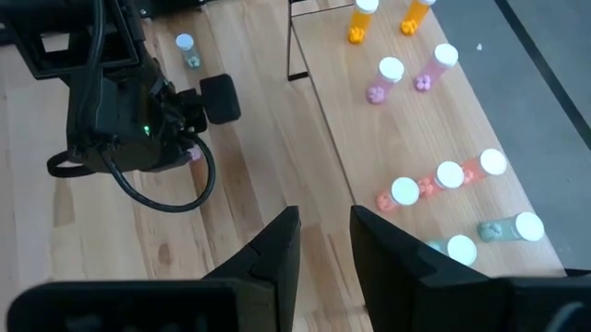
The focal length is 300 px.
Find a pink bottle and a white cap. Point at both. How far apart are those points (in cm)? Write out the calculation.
Pink bottle: at (444, 59), depth ≈ 31.9 cm
White cap: at (404, 187), depth ≈ 27.4 cm
Gap across the image ≈ 14.7 cm
Depth gap = 31.9 − 27.4 = 4.5 cm
Distance = √(gap across the image² + depth gap²) = √(14.7² + 4.5²) = 15.4 cm
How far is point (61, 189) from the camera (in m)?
0.459
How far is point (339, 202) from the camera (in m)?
0.481
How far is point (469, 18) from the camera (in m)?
1.669
